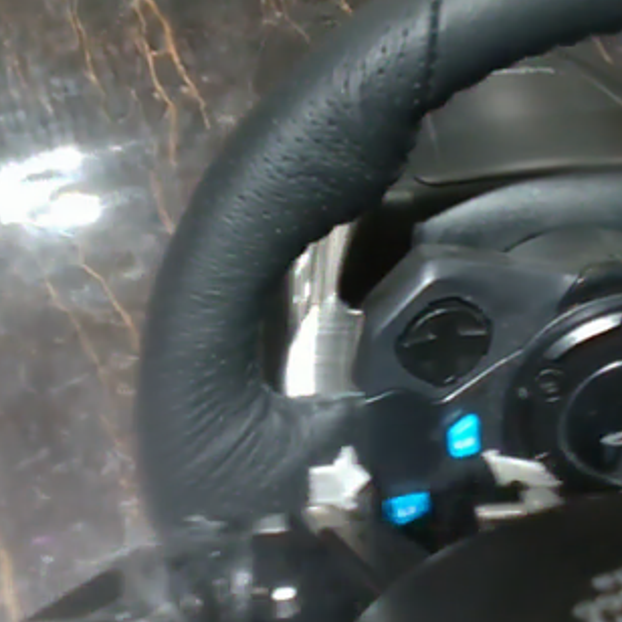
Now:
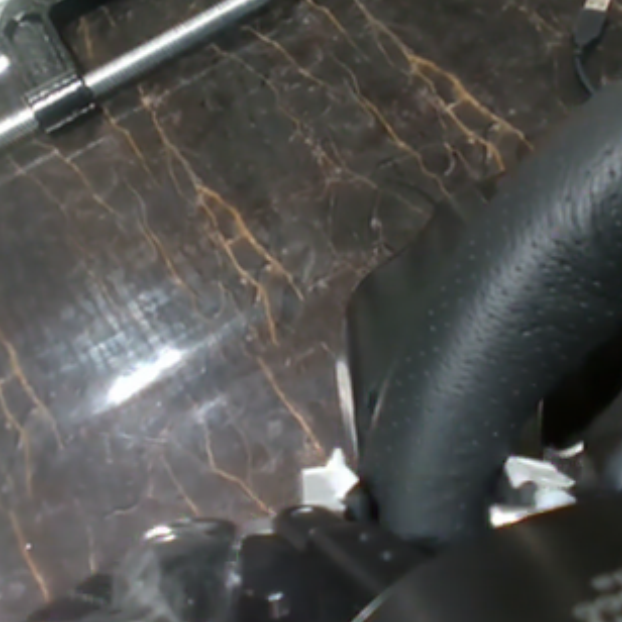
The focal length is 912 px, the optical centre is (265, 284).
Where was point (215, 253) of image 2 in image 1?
[136, 60]
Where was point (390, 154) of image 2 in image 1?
[332, 13]
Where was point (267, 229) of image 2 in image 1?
[193, 51]
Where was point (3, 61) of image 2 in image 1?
out of view
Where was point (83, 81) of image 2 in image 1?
out of view
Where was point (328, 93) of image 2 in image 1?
out of view
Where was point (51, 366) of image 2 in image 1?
out of view
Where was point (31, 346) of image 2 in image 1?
out of view
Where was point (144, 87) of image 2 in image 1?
out of view
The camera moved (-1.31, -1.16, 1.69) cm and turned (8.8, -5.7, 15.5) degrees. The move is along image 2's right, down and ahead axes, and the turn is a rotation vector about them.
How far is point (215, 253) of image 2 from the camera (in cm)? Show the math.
Same point in image 1: (136, 60)
Lens distortion: small
Corrected for the turn = (136, 60) rotated by (-8.8, 5.7, -15.5) degrees = (194, 233)
Parallax in x = 194 - 215 = -21 px
Pixels from centre = 194 - 265 = -71 px
Depth = (focal length × move right - pixels from centre × move ahead) / parallax = (912 × (-1.31) - (-71) × 1.69) / (-21) = (-1194.72 - (-119.99)) / (-21) = -1074.73 / (-21) = 51.2 cm
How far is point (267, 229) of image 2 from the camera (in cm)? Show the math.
Same point in image 1: (193, 51)
Lens distortion: small
Corrected for the turn = (193, 51) rotated by (-8.8, 5.7, -15.5) degrees = (244, 210)
Parallax in x = 244 - 267 = -23 px
Pixels from centre = 244 - 265 = -21 px
Depth = (focal length × move right - pixels from centre × move ahead) / parallax = (912 × (-1.31) - (-21) × 1.69) / (-23) = (-1194.72 - (-35.49)) / (-23) = -1159.23 / (-23) = 50.4 cm
